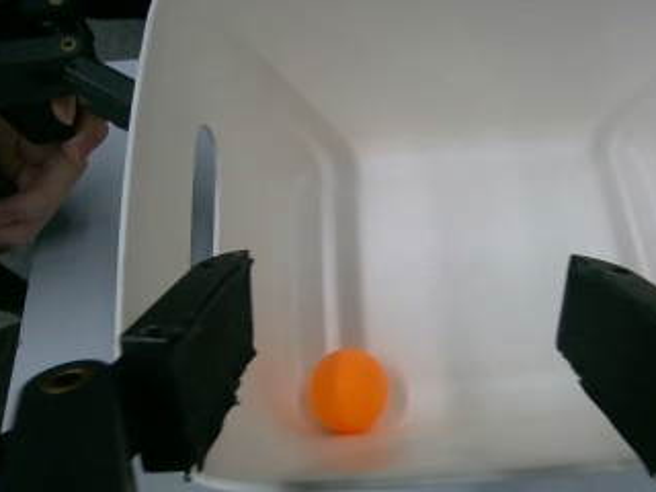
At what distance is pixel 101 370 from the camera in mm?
68

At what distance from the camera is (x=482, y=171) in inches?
11.07

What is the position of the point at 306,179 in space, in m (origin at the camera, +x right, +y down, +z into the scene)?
(-0.013, -0.042, 0.283)

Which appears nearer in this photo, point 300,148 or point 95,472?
point 95,472

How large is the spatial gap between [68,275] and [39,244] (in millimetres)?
31

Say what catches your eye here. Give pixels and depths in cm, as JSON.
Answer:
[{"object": "orange ball", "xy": [349, 390], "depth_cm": 22.3}]

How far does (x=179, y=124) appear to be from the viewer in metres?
0.17

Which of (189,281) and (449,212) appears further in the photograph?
(449,212)

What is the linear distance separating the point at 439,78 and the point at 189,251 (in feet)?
0.54

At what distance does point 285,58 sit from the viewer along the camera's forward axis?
21.8 cm

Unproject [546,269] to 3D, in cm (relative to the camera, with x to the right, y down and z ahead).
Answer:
(13.2, 1.4, 25.8)

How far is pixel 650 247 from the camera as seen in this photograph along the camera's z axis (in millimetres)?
249

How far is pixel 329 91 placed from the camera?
24.3 cm

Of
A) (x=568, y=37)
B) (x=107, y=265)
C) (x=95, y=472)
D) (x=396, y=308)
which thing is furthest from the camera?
(x=107, y=265)

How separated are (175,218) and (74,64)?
7.2cm

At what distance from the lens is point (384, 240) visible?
0.904ft

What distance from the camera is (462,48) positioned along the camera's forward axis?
219mm

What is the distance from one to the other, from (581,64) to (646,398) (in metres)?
0.22
